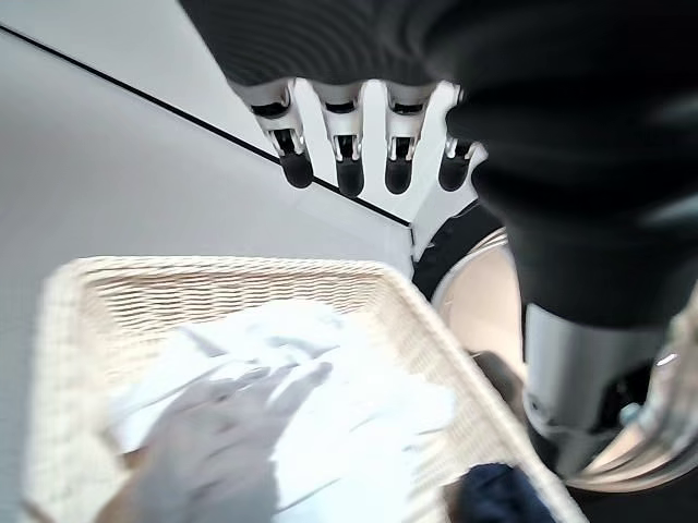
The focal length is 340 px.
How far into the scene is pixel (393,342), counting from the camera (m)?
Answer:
0.400 m.
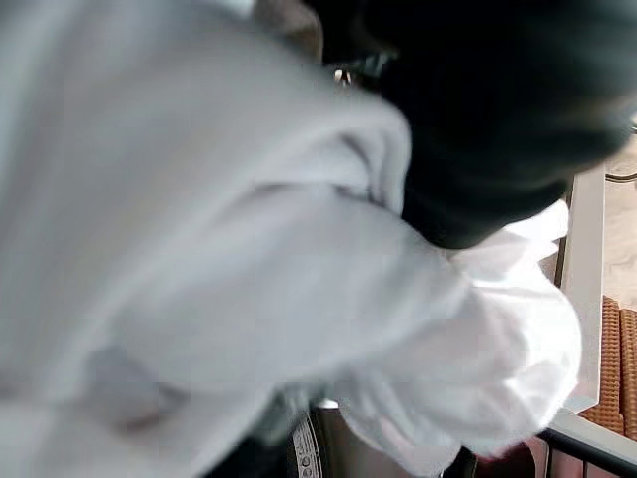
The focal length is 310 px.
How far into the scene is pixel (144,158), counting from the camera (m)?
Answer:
0.069 m.
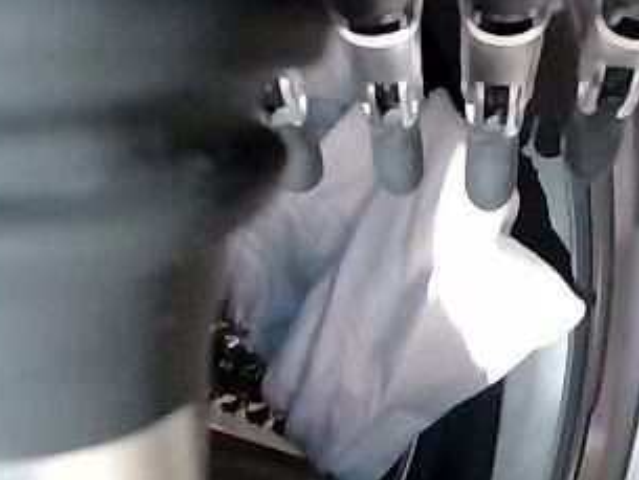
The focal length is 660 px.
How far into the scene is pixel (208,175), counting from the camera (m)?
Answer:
0.061 m.
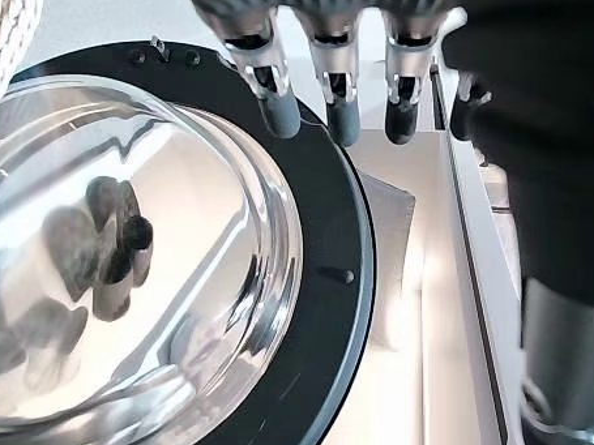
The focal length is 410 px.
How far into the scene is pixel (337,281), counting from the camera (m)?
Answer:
0.298 m.
